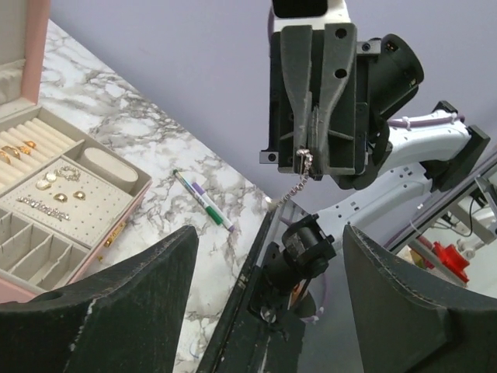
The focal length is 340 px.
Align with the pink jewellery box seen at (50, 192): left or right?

That's left.

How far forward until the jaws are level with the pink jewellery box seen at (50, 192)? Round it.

15 cm more.

